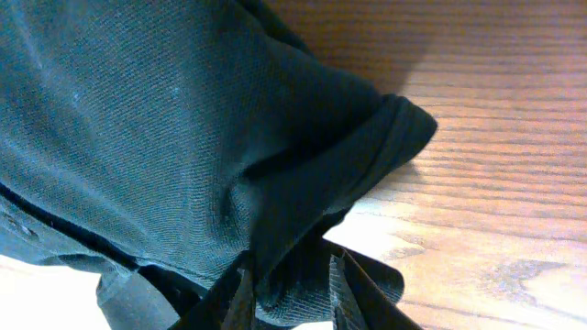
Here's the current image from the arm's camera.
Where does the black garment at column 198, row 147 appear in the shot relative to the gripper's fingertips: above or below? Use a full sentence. The black garment at column 198, row 147 appears above the gripper's fingertips in the shot.
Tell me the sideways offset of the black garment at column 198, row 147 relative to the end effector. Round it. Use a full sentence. Lining my fingers up with the black garment at column 198, row 147 takes a sideways move of 1in to the left.
